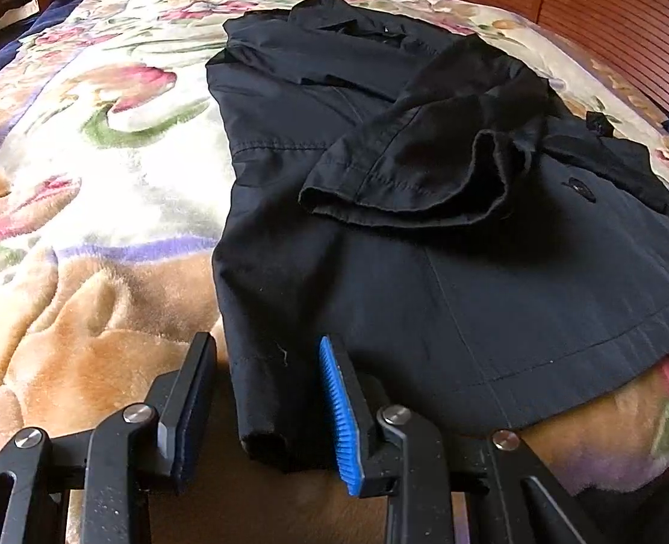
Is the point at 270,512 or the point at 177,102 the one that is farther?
the point at 177,102

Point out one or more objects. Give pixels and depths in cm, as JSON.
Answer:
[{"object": "coat", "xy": [429, 272], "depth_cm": 16.6}, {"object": "bed", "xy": [49, 223], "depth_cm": 16.0}]

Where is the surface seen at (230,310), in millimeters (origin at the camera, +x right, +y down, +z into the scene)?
(-35, 13, 122)

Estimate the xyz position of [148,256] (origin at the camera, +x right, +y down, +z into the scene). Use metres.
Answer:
(-0.083, -0.006, 0.153)

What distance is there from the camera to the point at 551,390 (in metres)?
0.13

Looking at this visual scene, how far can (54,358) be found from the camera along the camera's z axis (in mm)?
92

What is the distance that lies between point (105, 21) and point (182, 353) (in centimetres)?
81.3

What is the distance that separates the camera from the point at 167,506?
8.0cm

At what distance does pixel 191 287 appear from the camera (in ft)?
0.47

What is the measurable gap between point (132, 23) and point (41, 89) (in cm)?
32.5

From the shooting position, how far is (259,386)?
10.2 cm

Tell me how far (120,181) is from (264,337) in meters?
0.15

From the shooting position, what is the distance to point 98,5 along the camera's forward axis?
2.134 feet

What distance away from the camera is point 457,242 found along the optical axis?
7.09 inches

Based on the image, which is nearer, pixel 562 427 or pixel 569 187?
pixel 562 427

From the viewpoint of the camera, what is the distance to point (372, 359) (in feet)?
0.43

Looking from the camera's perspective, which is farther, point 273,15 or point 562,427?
point 273,15

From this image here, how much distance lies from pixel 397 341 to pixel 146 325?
0.09 metres
